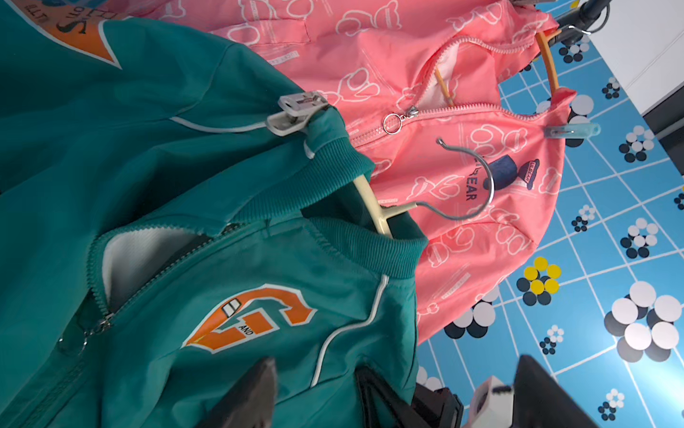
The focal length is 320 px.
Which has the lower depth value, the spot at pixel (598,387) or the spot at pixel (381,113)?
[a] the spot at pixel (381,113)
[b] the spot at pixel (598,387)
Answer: a
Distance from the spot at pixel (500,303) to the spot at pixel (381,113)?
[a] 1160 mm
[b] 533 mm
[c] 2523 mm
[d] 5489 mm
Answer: b
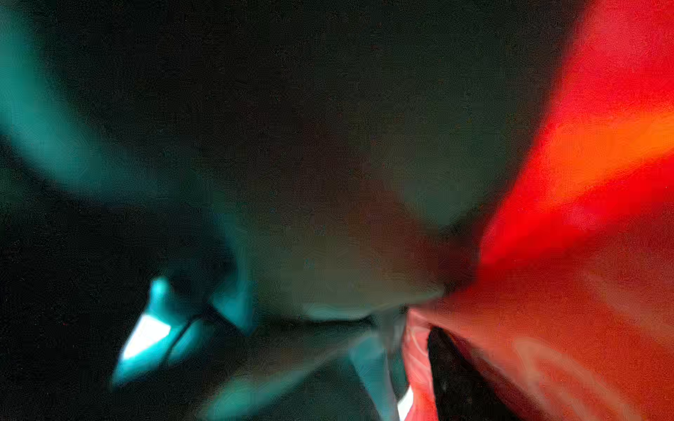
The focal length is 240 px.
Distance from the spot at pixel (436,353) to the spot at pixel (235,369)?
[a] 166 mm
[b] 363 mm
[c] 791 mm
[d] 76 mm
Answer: d
